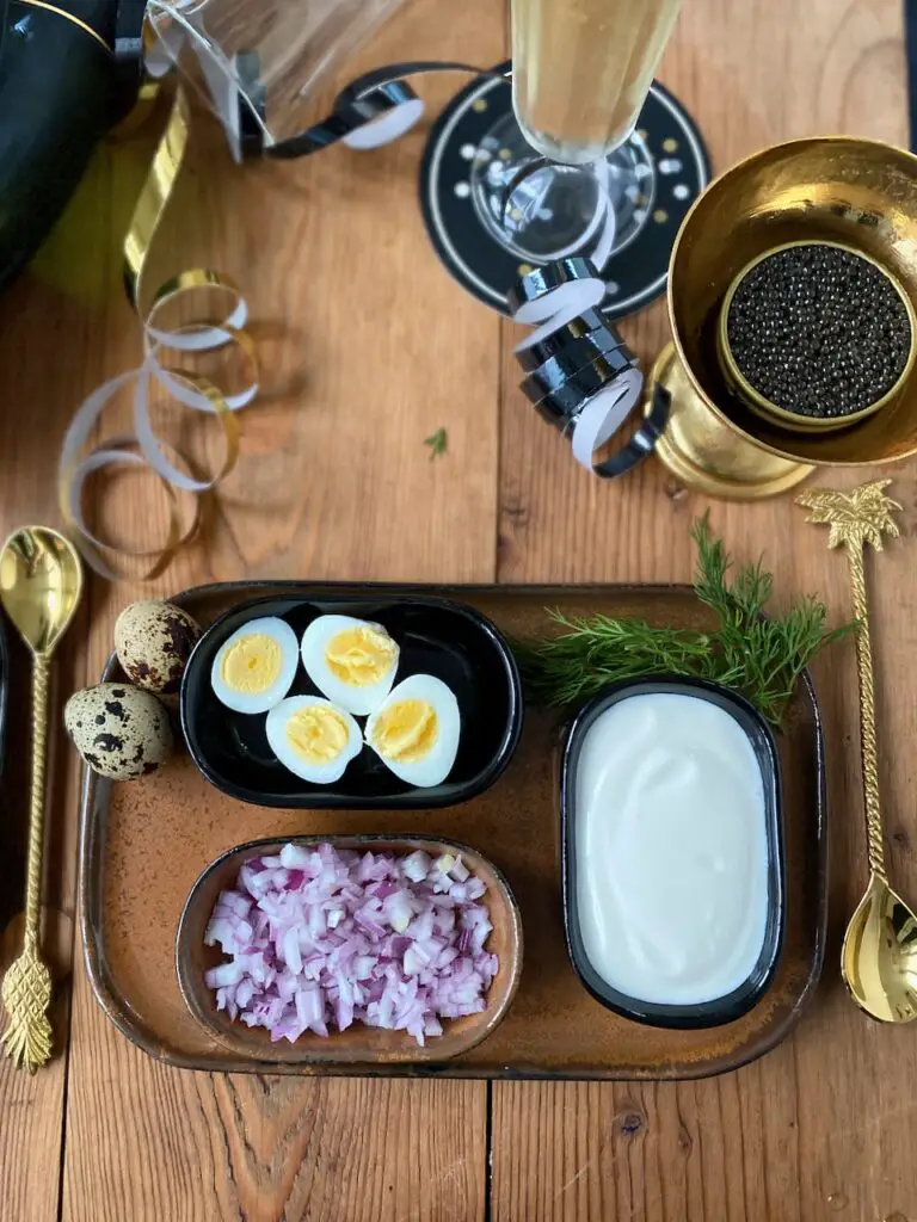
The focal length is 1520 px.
Question: Which object, the curled gold ribbon @ (161, 371) or the dill sprig @ (685, 650), has the longer longest side?
Answer: The curled gold ribbon.

Question: Tell me how wide the brown oval dish @ (356, 1034) is. Use m.
Answer: Approx. 0.07 m.

Question: Is the dill sprig @ (685, 650) more than 0.02 m wide, edge to edge?
Answer: Yes.

Question: the sour cream bowl @ (672, 852), width
Use m.
Answer: Approx. 0.07 m.

Question: Please, the length of the black oval dish @ (775, 857)? Use m.
Answer: Approx. 0.11 m.

Question: width of the curled gold ribbon @ (161, 371)? Use m.
Answer: Approx. 0.05 m.

Question: Whats the length of the sour cream bowl @ (672, 852)
Use m.
Answer: Approx. 0.11 m.

Question: Measure the width of the black oval dish @ (775, 857) from the image. Use m.
Answer: Approx. 0.07 m.

